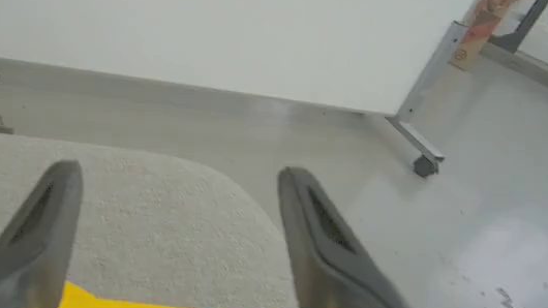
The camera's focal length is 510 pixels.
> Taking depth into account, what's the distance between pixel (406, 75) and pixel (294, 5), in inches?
16.6 in.
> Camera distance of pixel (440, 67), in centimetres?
143.1 cm.
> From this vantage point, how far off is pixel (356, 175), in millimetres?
1315 mm.
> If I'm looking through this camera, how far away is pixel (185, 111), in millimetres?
1254 mm.
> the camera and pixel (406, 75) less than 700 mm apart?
No.
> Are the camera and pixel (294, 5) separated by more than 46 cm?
Yes.
